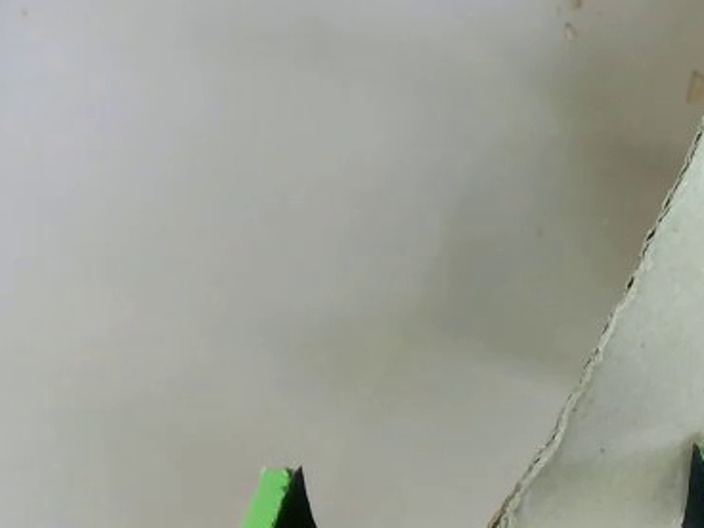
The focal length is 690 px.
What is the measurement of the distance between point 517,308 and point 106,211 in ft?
0.610

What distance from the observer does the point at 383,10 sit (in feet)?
0.864

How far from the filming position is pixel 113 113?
295mm

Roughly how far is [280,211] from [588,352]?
0.456 ft

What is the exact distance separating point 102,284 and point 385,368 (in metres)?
0.137

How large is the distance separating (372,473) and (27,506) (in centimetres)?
20.3

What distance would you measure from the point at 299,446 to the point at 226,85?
0.523 feet

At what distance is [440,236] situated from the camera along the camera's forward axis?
10.77 inches

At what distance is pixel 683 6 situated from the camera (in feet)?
0.779

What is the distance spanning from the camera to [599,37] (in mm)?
247

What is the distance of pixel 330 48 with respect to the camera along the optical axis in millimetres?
271

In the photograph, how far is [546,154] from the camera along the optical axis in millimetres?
259

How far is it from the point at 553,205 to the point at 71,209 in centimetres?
21.5

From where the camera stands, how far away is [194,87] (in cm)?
28.5

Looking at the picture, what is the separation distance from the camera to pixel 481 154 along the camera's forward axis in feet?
0.869

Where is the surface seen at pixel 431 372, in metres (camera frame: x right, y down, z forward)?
(0.032, 0.045, 0.284)

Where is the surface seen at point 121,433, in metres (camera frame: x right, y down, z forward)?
(-0.114, 0.082, 0.322)

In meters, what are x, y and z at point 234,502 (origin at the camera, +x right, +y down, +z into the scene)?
(-0.058, 0.112, 0.315)

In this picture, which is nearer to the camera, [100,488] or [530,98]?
[530,98]
